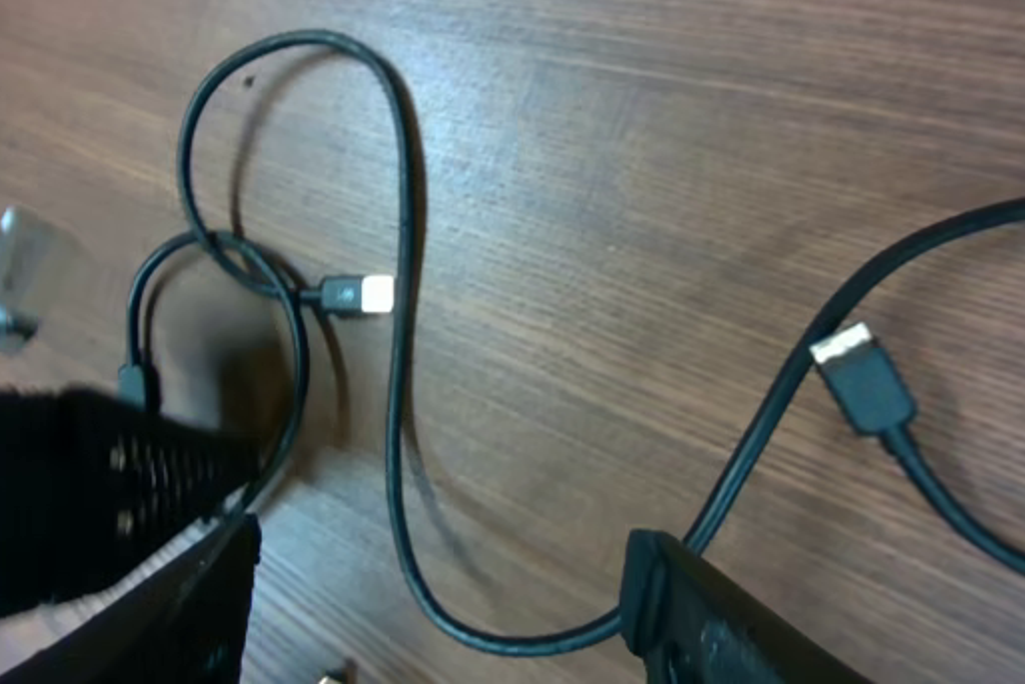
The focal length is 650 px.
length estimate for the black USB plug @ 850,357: 26 mm
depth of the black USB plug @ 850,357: 155 mm
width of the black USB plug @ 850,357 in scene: 15 mm
